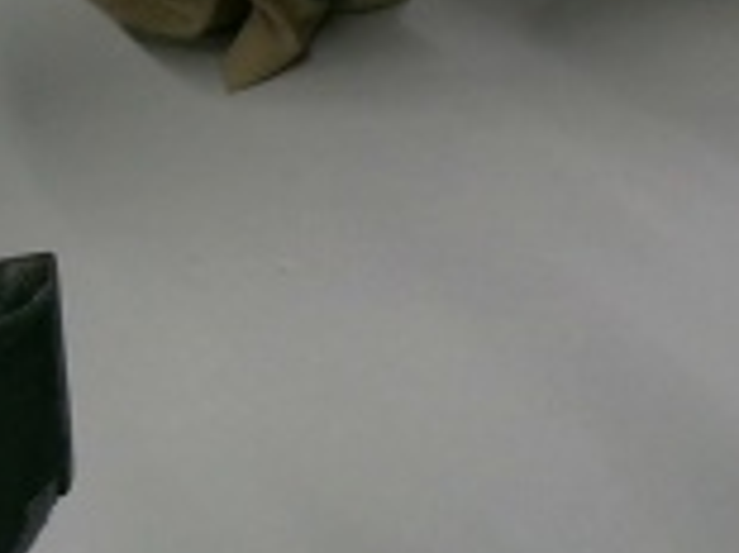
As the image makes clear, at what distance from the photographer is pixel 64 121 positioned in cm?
28.6

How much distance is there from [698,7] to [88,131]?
167mm

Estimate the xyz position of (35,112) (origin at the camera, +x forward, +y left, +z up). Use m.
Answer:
(0.291, 0.091, 0.046)

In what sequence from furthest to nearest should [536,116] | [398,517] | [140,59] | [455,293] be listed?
[140,59] → [536,116] → [455,293] → [398,517]

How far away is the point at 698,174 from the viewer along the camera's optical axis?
0.230 metres

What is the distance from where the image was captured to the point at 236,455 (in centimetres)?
20.6

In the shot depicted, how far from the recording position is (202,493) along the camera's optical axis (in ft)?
0.663

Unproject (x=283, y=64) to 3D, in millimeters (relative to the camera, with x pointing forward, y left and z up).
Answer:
(282, 23, 58)

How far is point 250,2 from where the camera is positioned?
294 mm

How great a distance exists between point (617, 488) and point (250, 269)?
97 mm

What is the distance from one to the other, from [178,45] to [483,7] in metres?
0.088

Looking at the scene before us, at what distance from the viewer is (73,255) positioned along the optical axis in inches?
9.89

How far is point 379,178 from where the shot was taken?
0.816 feet

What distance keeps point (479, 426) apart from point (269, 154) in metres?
0.097

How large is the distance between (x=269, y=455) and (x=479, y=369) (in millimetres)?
44

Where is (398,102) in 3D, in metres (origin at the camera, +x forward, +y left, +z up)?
(0.266, -0.008, 0.045)

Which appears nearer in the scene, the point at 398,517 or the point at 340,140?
the point at 398,517

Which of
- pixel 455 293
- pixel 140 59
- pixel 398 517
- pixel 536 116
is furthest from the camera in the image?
pixel 140 59

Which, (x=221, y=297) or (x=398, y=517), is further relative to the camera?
(x=221, y=297)

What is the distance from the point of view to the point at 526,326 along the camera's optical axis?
8.34 inches

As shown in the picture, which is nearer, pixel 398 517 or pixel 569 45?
pixel 398 517

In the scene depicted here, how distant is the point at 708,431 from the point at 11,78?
21.7 centimetres

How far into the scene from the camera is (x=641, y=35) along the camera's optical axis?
26.5 centimetres
